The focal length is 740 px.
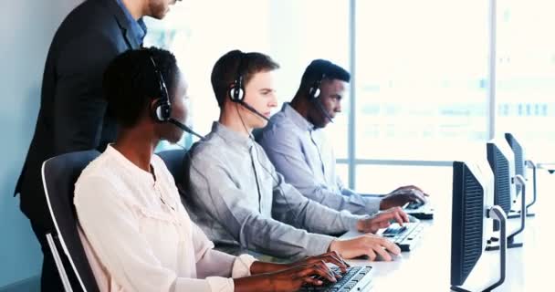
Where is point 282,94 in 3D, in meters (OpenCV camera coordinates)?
(0.04, -0.41, 5.89)

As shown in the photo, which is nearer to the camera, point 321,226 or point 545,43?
point 321,226

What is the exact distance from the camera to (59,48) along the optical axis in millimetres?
1938

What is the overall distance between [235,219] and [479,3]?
3929 millimetres

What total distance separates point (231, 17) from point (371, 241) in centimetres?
378

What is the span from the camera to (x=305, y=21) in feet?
19.0

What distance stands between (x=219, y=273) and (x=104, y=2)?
0.83m

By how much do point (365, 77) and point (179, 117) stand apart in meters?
4.31

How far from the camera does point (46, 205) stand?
1719mm

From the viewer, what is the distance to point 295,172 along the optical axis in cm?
279

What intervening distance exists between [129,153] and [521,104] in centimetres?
450

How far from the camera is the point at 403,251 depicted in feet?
6.39

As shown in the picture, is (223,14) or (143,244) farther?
(223,14)

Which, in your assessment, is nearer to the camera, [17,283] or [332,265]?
[332,265]

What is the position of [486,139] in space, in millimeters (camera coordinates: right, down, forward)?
(1553, -51, 5512)

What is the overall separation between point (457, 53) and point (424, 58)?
26 centimetres

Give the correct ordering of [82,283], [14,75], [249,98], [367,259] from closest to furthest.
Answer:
1. [82,283]
2. [367,259]
3. [249,98]
4. [14,75]

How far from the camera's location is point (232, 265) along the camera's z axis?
67.0 inches

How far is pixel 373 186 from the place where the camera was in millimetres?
5867

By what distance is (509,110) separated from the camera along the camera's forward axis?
217 inches

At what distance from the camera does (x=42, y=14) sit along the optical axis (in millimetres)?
3594

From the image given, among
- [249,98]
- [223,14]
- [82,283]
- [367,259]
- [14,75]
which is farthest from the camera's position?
[223,14]

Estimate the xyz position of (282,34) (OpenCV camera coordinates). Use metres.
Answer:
(0.04, -0.88, 5.86)
